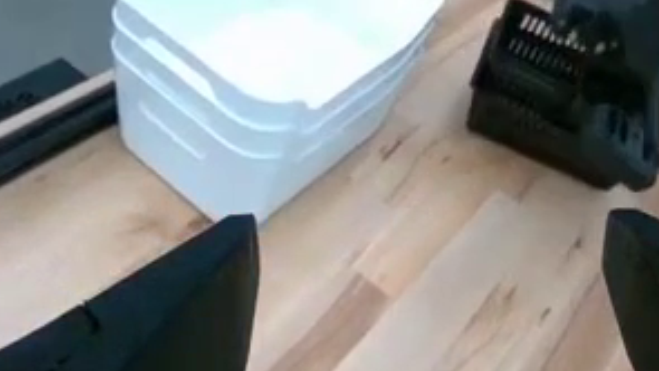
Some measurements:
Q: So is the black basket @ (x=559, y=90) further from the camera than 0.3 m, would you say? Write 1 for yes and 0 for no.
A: 1
